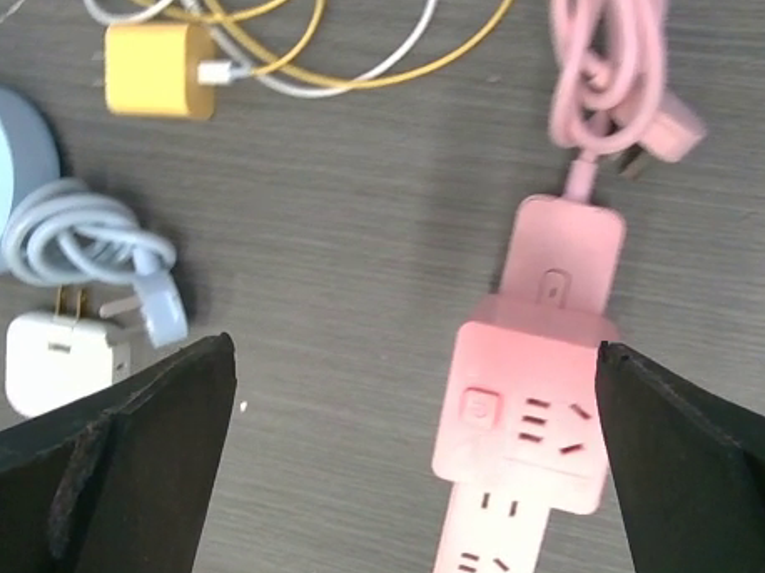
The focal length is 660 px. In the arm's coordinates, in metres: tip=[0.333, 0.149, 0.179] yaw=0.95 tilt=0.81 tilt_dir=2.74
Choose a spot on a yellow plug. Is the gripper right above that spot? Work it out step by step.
Yellow plug: pixel (151, 57)
Where the gripper would land: (491, 282)
Offset right in the image: about -0.153 m
Offset up in the image: about 0.101 m
Image right, in the arm's axes = (cos(yaw), sin(yaw)) = (cos(0.95), sin(0.95)) = (0.582, 0.813)
Image up, in the arm's axes = (-sin(yaw), cos(yaw)) = (-0.813, 0.582)
Move = offset right * image right + offset up * image up = -0.153 * (0.582, 0.813) + 0.101 * (-0.813, 0.582) = (-0.171, -0.066) m
New position = tip + move = (0.333, 0.149) + (-0.171, -0.066) = (0.162, 0.083) m
Length of the move = sqrt((-0.171)^2 + (-0.066)^2) = 0.183 m
Lined up (within 0.02 m)? 0.183 >= 0.02, so no
